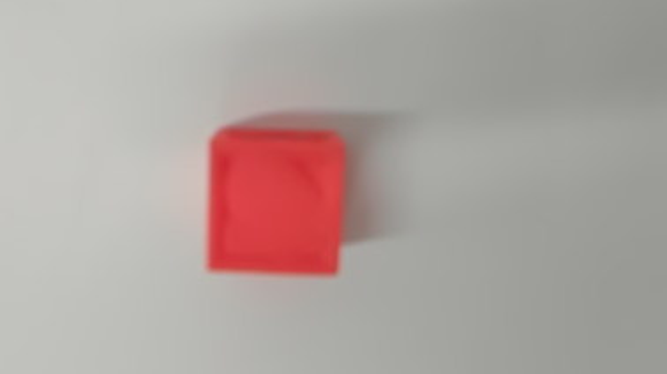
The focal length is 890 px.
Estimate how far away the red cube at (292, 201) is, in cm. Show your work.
Physical span ≈ 5.2 cm
Endpoints: (211, 198), (341, 203)
Apparent span = √((341 − 211)² + (203 − 198)²) = 130 px
Distance from the camera = focal length × physical span ÷ apparent span = 890 × 5.2 ÷ 130 = 35.6 cm
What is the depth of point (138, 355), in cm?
43.1
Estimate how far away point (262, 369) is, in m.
0.432
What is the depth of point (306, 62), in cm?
39.1
